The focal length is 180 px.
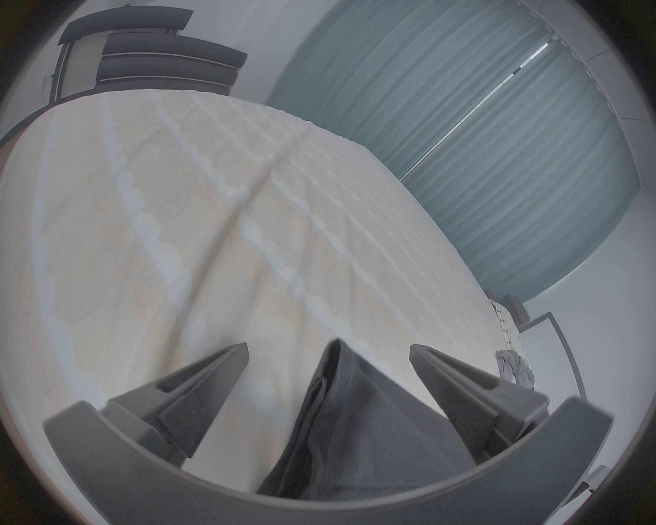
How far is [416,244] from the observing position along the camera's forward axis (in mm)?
413

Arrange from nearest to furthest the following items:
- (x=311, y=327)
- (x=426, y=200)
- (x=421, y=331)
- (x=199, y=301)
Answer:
(x=199, y=301) < (x=311, y=327) < (x=421, y=331) < (x=426, y=200)

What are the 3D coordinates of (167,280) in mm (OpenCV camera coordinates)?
(-91, 10, 79)

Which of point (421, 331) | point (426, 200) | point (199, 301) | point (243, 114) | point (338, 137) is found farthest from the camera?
point (426, 200)

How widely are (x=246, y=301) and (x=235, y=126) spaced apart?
28.8 centimetres

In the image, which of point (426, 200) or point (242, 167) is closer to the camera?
point (242, 167)

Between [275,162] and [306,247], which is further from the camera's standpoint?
[275,162]

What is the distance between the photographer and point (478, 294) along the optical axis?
76.0 centimetres

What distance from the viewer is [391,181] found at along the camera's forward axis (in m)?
0.780

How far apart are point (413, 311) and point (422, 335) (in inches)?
1.36

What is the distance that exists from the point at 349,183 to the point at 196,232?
32.0 centimetres

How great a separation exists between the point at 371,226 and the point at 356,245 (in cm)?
8.5

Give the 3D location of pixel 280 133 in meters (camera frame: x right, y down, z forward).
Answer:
(-0.094, -0.264, 0.307)

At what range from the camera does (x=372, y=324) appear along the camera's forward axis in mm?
167

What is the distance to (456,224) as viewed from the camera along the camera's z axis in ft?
4.138

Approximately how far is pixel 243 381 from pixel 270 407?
0.021m

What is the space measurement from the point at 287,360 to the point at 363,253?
161 millimetres

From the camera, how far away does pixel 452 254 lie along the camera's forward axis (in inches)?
30.36

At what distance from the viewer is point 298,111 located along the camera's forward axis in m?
1.468

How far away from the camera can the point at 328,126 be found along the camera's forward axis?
4.569 ft

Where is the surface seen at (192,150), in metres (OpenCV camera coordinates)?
(-0.144, -0.121, 0.142)

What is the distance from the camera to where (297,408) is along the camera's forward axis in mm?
86

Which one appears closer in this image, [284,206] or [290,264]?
[290,264]
